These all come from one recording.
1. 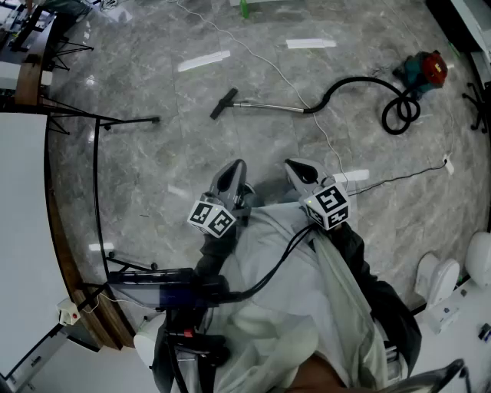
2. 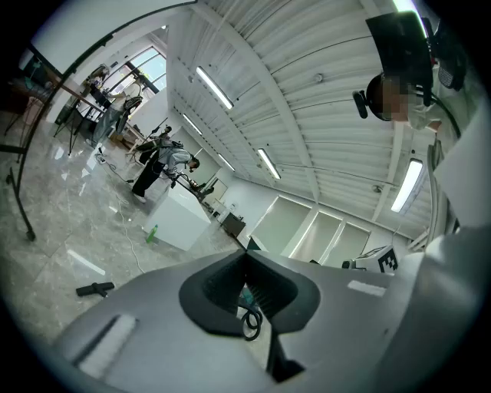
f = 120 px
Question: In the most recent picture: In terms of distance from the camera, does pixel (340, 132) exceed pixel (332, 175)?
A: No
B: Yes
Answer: A

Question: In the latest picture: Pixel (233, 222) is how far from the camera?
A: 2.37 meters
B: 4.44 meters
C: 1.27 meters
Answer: B

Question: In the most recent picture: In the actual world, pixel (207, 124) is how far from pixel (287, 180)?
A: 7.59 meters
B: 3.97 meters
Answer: B

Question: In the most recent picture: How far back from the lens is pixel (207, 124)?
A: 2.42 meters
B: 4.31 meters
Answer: B

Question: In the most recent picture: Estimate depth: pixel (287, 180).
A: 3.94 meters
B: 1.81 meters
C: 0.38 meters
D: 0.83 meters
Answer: A

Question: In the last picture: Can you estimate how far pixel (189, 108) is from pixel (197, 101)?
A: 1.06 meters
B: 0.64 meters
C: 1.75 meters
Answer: A

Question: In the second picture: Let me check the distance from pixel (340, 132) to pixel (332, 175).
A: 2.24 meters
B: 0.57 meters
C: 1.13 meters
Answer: C

